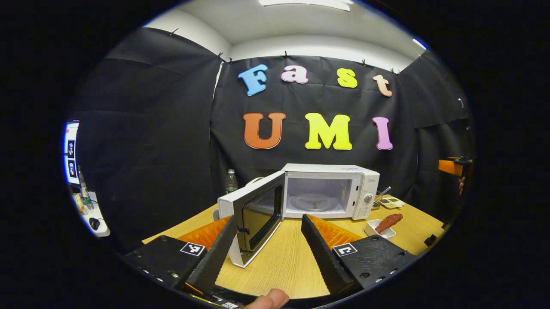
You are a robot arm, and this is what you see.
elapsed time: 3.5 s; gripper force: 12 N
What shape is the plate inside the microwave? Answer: The plate inside the microwave is round.
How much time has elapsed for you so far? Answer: 3.5 seconds have elapsed.
how about the spot at pixel x=371, y=231, is it farther than 24 cm from the camera Answer: Yes
In terms of distance from the camera, does point x=296, y=118 exceed point x=327, y=200? Answer: Yes
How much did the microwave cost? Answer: Can't tell from the photo.
distance camera point x=194, y=64
Round it. Reply in plain English. Answer: That's 69 cm.
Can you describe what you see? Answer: A white microwave with its door open stands on a wooden table between your gripper's fingers, with colourful letters on a black curtain behind it.
